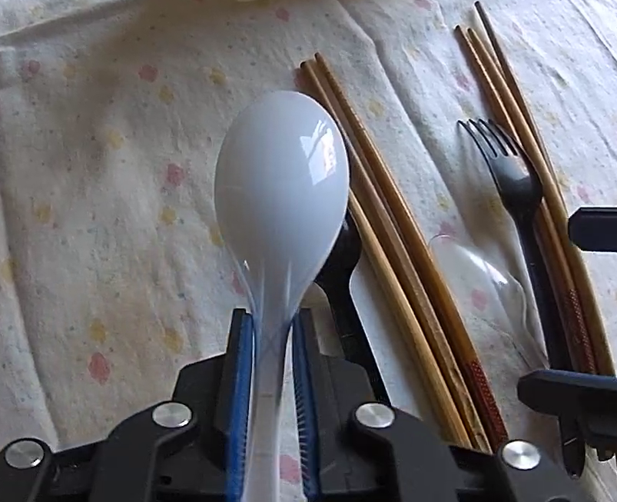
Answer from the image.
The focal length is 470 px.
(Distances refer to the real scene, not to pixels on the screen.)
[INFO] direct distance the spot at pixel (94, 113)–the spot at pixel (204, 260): 8.0 cm.
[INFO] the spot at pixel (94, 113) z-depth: 17.7 cm.
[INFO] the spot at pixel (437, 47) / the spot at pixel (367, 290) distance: 13.1 cm.
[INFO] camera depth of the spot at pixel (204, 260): 17.0 cm.
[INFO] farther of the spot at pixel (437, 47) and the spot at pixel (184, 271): The spot at pixel (437, 47).
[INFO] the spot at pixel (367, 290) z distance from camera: 17.6 cm.
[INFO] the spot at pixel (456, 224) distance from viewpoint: 19.1 cm.
